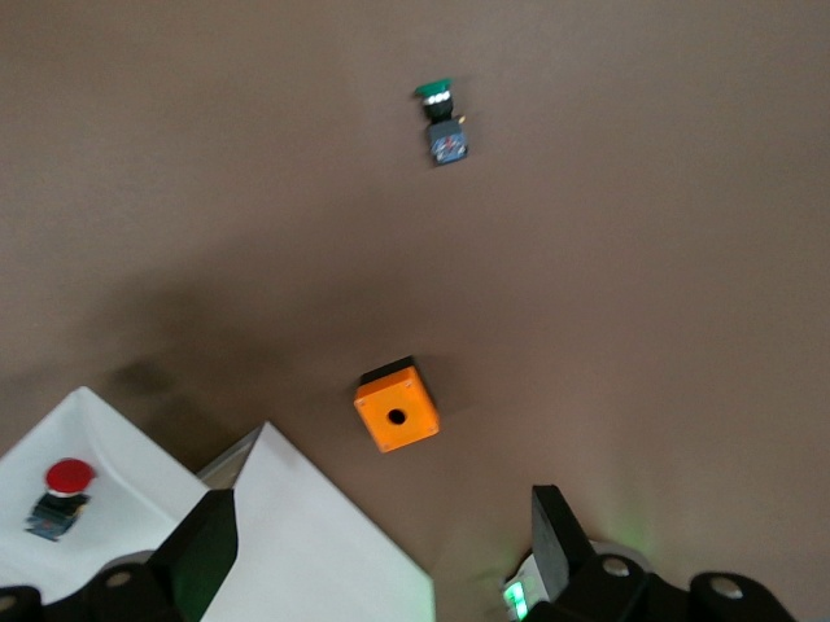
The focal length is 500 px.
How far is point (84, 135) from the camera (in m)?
0.535
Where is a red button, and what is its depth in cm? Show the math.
Location: (70, 476)
Opposite edges: (70, 459), (70, 495)
Apparent span = 495 - 459 = 36 px
Real span ≈ 3.5 cm
Depth = focal length × real span / apparent span = 500 × 3.5 / 36 = 48.6 cm
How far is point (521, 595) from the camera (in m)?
0.707
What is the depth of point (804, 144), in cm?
52.4
